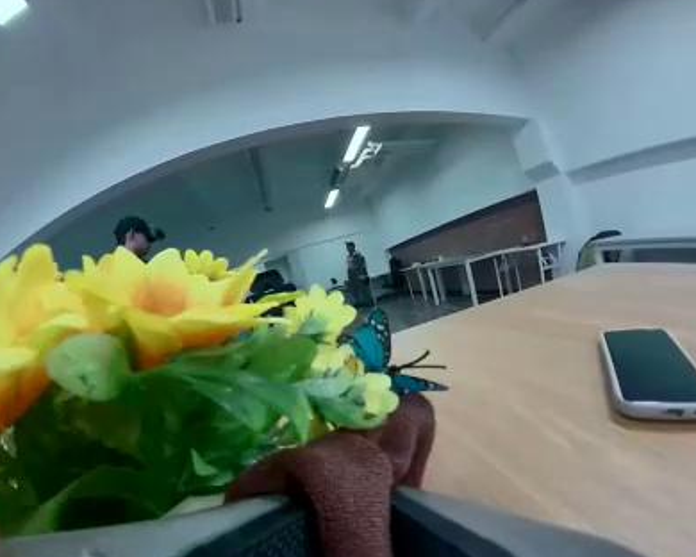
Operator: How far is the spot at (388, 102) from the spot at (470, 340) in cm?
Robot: Best guess: 238 cm.
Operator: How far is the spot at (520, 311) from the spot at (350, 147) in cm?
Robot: Best guess: 423 cm.
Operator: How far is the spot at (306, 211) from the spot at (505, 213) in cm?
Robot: Best guess: 375 cm.
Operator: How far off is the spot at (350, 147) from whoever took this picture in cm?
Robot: About 413 cm.
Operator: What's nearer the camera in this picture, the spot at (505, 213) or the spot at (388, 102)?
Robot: I'd say the spot at (388, 102).
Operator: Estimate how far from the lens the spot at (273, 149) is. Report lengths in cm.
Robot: Somewhere near 443 cm.
